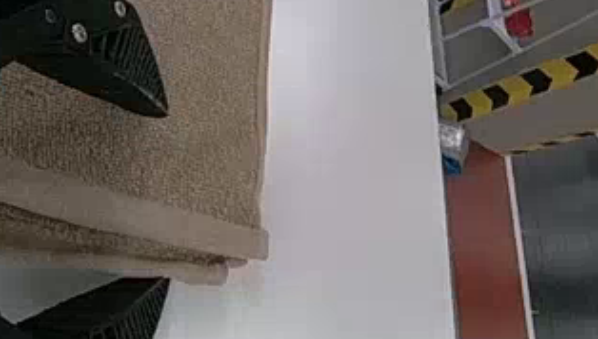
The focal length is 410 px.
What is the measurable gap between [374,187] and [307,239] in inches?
3.38

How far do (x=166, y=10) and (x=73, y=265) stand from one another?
13.4cm

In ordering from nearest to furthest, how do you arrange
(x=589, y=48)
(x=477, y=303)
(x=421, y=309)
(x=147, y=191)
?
1. (x=147, y=191)
2. (x=421, y=309)
3. (x=589, y=48)
4. (x=477, y=303)

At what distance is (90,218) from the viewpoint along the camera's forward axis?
0.16 m

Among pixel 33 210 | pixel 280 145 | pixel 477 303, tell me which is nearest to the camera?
pixel 33 210

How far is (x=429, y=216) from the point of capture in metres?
0.37

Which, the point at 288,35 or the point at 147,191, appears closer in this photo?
the point at 147,191

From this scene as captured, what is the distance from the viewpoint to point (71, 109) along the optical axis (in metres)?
0.18

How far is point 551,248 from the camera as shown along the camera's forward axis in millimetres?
3061

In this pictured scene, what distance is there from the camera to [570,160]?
3.97m

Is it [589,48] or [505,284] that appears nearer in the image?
[589,48]

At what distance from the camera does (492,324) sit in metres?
2.17

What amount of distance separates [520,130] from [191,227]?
2.45 m

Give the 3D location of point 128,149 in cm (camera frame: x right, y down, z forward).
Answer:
(-7.6, -0.9, 18.9)

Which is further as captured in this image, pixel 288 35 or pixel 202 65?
pixel 288 35

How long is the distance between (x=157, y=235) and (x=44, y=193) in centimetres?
4.4

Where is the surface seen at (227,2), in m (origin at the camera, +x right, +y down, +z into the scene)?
(-0.042, -0.098, 0.250)

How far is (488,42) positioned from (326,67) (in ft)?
6.62

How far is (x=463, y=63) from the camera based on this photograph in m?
2.11

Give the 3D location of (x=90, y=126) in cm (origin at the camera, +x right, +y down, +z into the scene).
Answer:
(-8.9, -1.8, 18.1)

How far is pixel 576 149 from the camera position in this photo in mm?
4228

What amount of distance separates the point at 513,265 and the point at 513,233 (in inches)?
8.81

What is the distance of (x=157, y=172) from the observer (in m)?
0.19
